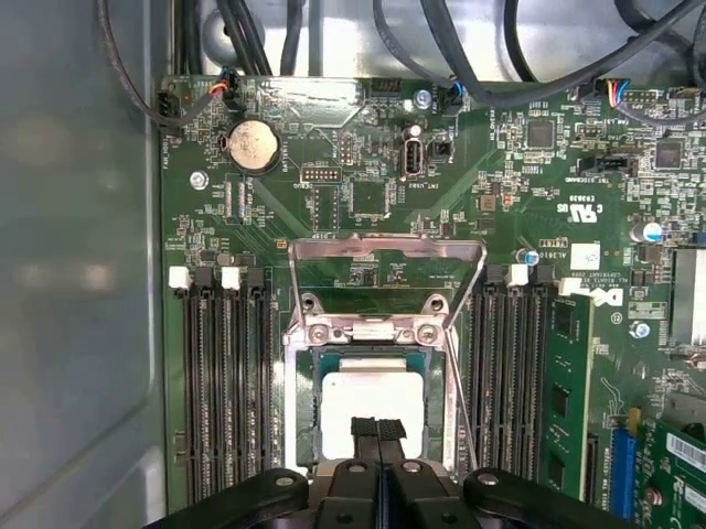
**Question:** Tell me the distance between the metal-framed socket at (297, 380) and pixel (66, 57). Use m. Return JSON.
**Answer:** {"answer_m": 0.141}

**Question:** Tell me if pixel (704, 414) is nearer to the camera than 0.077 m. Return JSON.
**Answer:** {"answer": false}

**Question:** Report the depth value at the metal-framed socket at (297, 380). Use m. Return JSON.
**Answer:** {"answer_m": 0.192}

